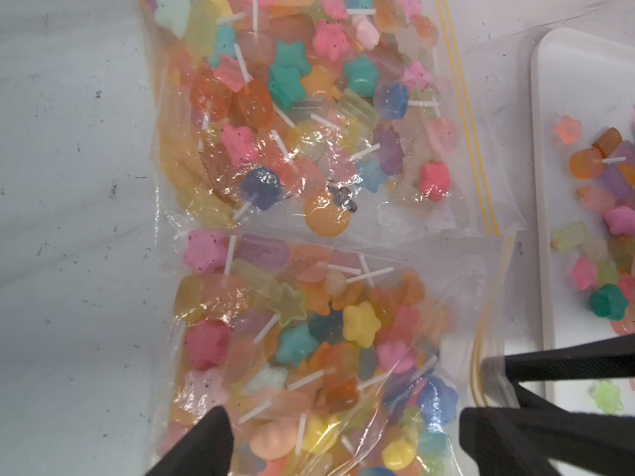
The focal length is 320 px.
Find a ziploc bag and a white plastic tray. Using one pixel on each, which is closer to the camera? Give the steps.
Ziploc bag: pixel (323, 339), depth ≈ 16.7 cm
White plastic tray: pixel (594, 78), depth ≈ 25.9 cm
Comparison: 16.7 < 25.9
Answer: ziploc bag
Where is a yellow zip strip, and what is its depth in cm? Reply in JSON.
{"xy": [454, 78], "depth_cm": 22.8}
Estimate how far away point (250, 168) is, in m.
0.174
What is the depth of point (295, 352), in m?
0.163
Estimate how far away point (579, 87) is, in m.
0.253
